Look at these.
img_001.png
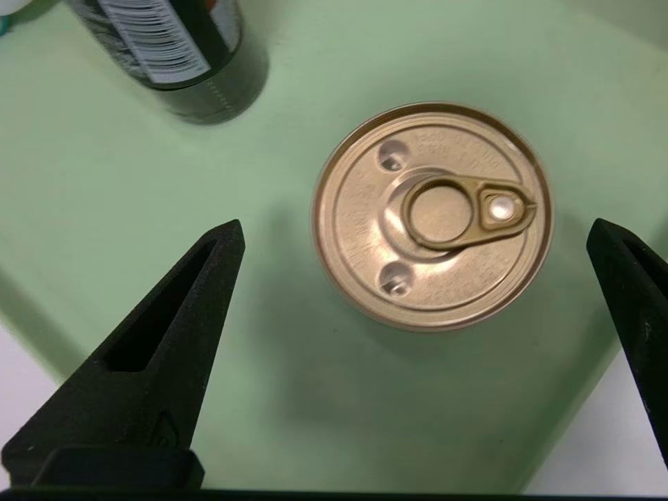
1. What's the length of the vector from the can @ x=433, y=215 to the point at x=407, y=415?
They're about 6.7 centimeters apart.
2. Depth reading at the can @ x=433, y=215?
It's 12.2 centimeters away.
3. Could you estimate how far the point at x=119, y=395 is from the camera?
Around 7.0 centimeters.
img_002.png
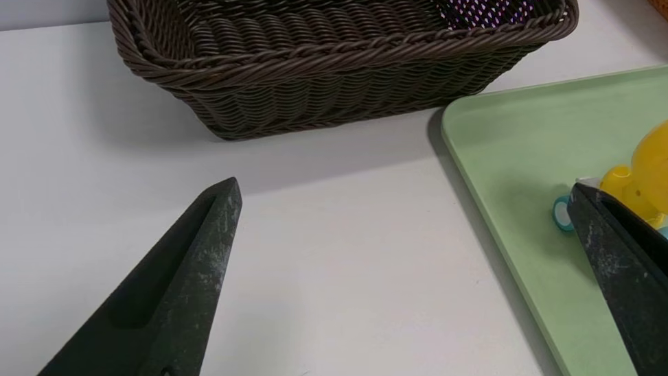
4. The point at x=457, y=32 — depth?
Depth: 27.5 centimeters.
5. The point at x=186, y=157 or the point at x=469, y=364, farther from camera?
The point at x=186, y=157 is farther.
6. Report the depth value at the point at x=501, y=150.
It's 34.8 centimeters away.
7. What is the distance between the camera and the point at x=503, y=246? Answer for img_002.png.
The depth is 29.2 centimeters.
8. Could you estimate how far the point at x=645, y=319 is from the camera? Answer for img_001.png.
The point at x=645, y=319 sits about 8.4 centimeters away.
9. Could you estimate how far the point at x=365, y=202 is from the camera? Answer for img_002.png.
It's roughly 32.0 centimeters from the lens.
